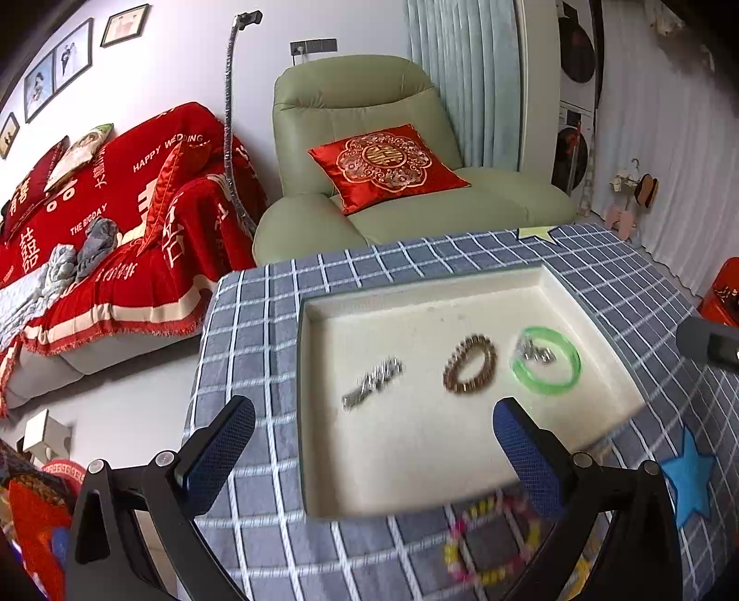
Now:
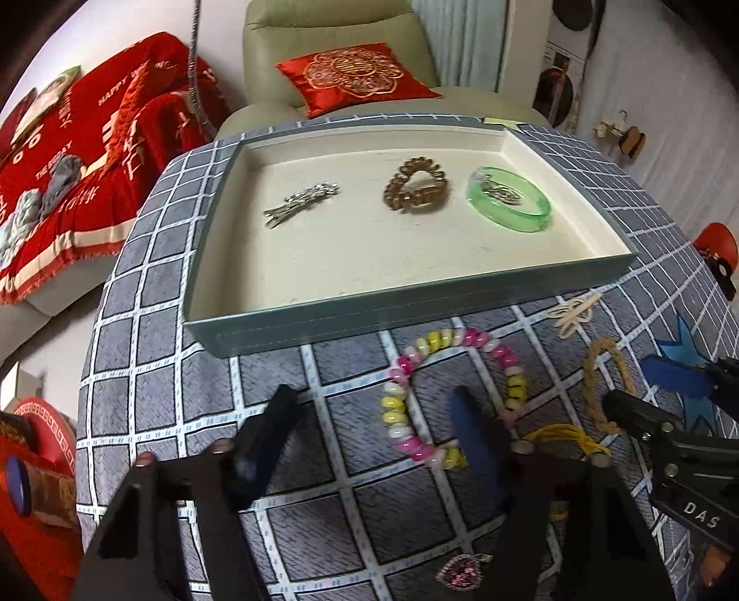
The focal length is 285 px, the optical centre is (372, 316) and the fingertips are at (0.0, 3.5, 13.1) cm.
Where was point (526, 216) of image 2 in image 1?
[560, 385]
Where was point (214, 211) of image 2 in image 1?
[299, 398]
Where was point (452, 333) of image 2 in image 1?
[494, 500]
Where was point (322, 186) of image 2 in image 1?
[388, 366]
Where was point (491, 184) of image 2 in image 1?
[532, 347]
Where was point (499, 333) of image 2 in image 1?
[529, 497]
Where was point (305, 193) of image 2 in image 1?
[375, 376]
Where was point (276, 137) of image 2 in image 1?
[335, 295]
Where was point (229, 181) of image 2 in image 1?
[302, 355]
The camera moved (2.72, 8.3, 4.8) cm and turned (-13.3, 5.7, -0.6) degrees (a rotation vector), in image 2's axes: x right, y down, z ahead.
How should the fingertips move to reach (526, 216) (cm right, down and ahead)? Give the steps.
Same point in image 1: (560, 385)
Lens distortion: too large to triangulate
Depth by eye ≈ 17.4 cm
Right of the camera ≈ 11.0 cm
Down from the camera ≈ -7.2 cm
Offset = (right, down, depth) − fingertips = (11.0, -7.2, 17.4) − (0.0, 3.5, 13.1) = (11.0, -10.7, 4.3) cm
Between the fingers? no
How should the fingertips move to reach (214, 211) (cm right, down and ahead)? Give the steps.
Same point in image 1: (299, 398)
Lens distortion: too large to triangulate
Depth by eye ≈ 15.3 cm
Right of the camera ≈ -10.1 cm
Down from the camera ≈ -6.7 cm
Offset = (right, down, depth) − fingertips = (-10.1, -6.7, 15.3) − (0.0, 3.5, 13.1) = (-10.1, -10.2, 2.2) cm
Between the fingers? no
